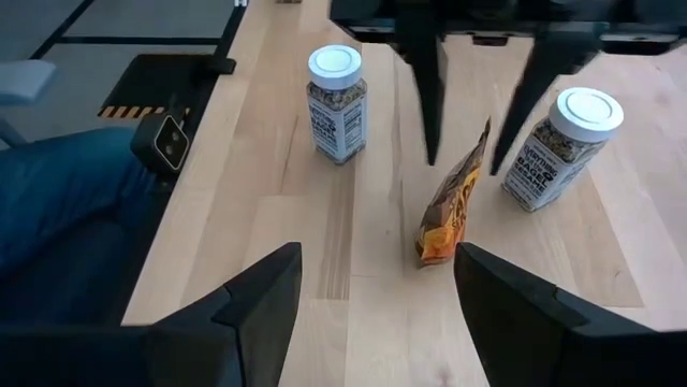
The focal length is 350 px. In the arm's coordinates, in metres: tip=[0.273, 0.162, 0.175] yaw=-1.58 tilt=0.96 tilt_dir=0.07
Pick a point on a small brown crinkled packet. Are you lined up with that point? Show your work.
Small brown crinkled packet: at (442, 227)
Where the gripper would land if lowered straight down: (385, 356)
Gap right in the picture ~ 0.044 m
Gap up in the picture ~ 0.070 m
Picture right, in the arm's axes = (cos(yaw), sin(yaw)) = (cos(-1.58), sin(-1.58)) = (-0.009, -1.000)
Picture up, in the arm's axes = (-sin(yaw), cos(yaw)) = (1.000, -0.009)
Move = gap right * picture right + gap up * picture up = 0.044 * (-0.009, -1.000) + 0.070 * (1.000, -0.009) = (0.070, -0.045) m
Goal = tip + move = (0.273, 0.162) + (0.070, -0.045) = (0.343, 0.117) m
Distance to move = sqrt(0.070**2 + (-0.045)**2) = 0.083 m
Lined up (within 0.02 m)? 0.083 >= 0.02, so no
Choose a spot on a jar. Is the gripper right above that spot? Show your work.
Jar: at (569, 138)
Where the gripper would land if lowered straight down: (385, 356)
Gap right in the picture ~ 0.144 m
Gap up in the picture ~ 0.131 m
Picture right, in the arm's axes = (cos(yaw), sin(yaw)) = (cos(-1.58), sin(-1.58)) = (-0.009, -1.000)
Picture up, in the arm's axes = (-sin(yaw), cos(yaw)) = (1.000, -0.009)
Move = gap right * picture right + gap up * picture up = 0.144 * (-0.009, -1.000) + 0.131 * (1.000, -0.009) = (0.130, -0.145) m
Goal = tip + move = (0.273, 0.162) + (0.130, -0.145) = (0.403, 0.017) m
Distance to move = sqrt(0.130**2 + (-0.145)**2) = 0.195 m
Lined up (within 0.02 m)? 0.195 >= 0.02, so no
